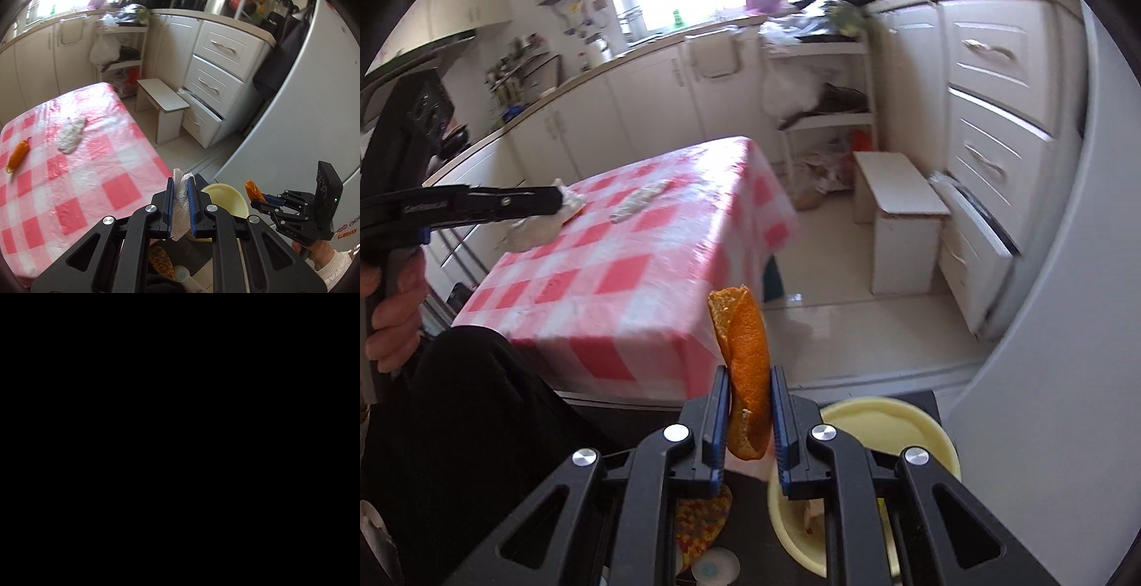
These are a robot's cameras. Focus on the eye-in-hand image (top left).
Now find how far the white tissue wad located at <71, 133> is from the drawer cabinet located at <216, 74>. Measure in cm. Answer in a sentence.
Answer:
The distance from the drawer cabinet located at <216, 74> to the white tissue wad located at <71, 133> is 62.8 cm.
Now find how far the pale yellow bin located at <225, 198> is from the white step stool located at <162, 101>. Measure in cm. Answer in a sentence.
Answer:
The distance from the white step stool located at <162, 101> to the pale yellow bin located at <225, 198> is 55.7 cm.
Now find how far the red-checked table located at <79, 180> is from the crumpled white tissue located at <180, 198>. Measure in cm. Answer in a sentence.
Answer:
The distance from the crumpled white tissue located at <180, 198> to the red-checked table located at <79, 180> is 20.6 cm.
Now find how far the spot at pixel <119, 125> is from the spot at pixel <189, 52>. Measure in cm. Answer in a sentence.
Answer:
The distance from the spot at pixel <189, 52> to the spot at pixel <119, 125> is 60.3 cm.
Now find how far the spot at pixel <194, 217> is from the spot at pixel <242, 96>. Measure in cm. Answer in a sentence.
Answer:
The distance from the spot at pixel <242, 96> to the spot at pixel <194, 217> is 65.2 cm.
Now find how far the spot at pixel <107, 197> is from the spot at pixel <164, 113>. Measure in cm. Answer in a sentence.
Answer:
The distance from the spot at pixel <164, 113> to the spot at pixel <107, 197> is 54.3 cm.
